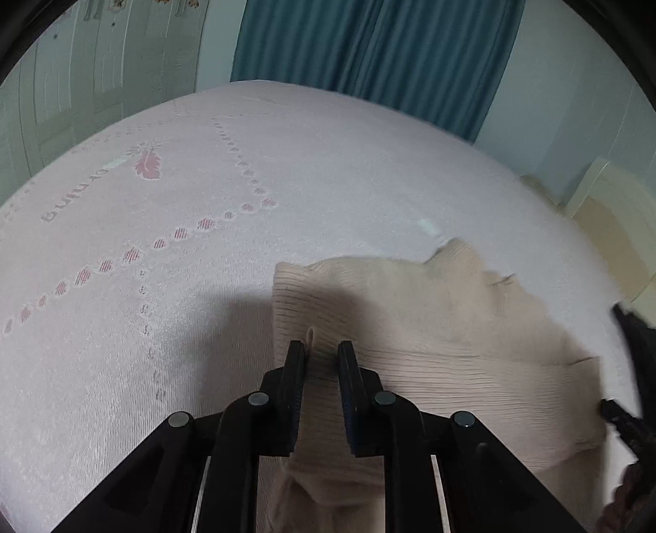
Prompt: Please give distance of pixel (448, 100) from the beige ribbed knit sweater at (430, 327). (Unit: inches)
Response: 74.2 inches

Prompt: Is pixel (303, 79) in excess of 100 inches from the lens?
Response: nope

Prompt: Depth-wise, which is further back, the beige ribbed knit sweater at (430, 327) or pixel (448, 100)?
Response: pixel (448, 100)

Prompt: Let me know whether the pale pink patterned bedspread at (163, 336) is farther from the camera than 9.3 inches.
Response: nope

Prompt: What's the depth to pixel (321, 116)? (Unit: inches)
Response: 23.8 inches

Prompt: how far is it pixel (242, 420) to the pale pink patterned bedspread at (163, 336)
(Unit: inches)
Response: 4.2 inches

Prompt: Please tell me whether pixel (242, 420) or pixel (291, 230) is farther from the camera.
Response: pixel (291, 230)

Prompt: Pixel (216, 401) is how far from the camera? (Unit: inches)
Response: 4.7 inches

